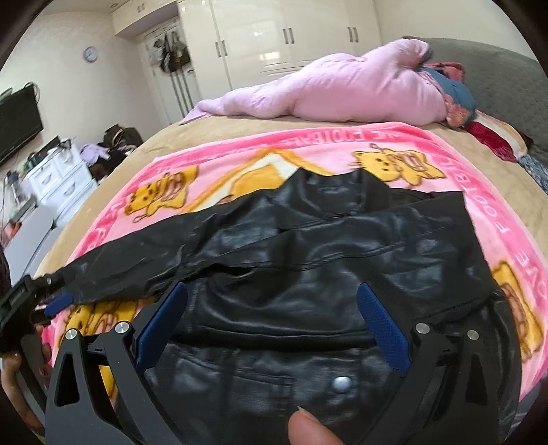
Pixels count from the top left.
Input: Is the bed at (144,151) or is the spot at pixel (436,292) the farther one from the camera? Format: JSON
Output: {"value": "bed at (144,151)"}
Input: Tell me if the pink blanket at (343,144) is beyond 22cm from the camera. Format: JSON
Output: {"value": true}
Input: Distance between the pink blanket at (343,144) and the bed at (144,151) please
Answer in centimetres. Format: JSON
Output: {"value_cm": 103}
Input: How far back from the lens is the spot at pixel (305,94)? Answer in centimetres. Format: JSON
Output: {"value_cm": 69}
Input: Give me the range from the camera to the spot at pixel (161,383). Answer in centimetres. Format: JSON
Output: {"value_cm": 15}
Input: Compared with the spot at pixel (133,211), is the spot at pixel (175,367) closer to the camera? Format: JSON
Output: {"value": true}
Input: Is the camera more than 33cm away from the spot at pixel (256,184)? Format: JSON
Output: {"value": true}
